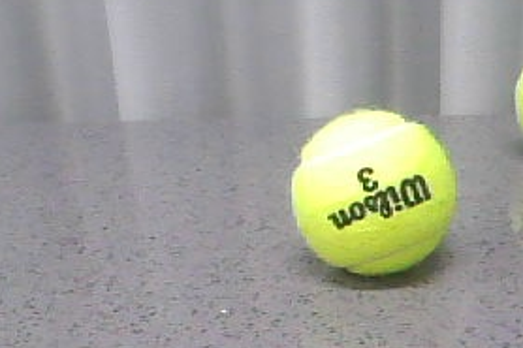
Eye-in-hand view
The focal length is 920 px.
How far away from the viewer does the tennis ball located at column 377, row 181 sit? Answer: Somewhere near 13.3in.
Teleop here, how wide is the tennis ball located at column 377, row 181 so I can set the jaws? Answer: It's about 2.4in across.
